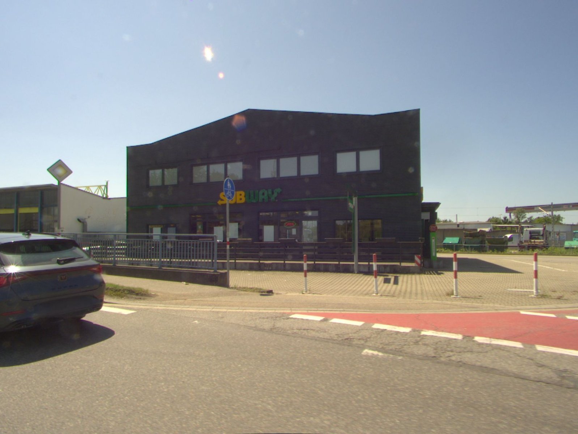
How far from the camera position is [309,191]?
746 inches

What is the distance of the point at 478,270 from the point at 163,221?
1750cm

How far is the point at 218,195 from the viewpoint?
20.8 meters

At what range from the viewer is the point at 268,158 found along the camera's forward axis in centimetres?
1992

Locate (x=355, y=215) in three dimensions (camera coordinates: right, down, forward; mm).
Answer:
(2731, -71, 14770)

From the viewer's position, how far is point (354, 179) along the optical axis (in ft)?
59.8

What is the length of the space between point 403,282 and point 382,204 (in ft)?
21.3

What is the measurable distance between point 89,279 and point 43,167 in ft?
17.5

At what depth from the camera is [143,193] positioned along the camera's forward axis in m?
22.6

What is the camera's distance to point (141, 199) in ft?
74.5

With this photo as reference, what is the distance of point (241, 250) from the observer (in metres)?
16.8

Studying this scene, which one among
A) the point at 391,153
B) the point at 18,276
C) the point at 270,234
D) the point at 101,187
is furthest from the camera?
the point at 101,187

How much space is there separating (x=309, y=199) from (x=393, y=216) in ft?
14.3

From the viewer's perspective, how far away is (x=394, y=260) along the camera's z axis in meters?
17.4

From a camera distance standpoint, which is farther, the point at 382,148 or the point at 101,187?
the point at 101,187

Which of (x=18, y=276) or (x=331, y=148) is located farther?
(x=331, y=148)

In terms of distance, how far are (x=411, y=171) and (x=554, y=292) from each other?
875 centimetres

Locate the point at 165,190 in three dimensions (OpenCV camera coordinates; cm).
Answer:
(-774, -163, 2205)

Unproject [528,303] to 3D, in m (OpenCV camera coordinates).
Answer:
(5.21, 1.81, 7.86)

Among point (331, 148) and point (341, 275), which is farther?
point (331, 148)

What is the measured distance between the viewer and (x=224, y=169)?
2090 centimetres

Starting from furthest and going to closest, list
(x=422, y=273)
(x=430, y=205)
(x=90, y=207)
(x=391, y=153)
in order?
(x=90, y=207), (x=430, y=205), (x=391, y=153), (x=422, y=273)

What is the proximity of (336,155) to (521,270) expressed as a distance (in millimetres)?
9781
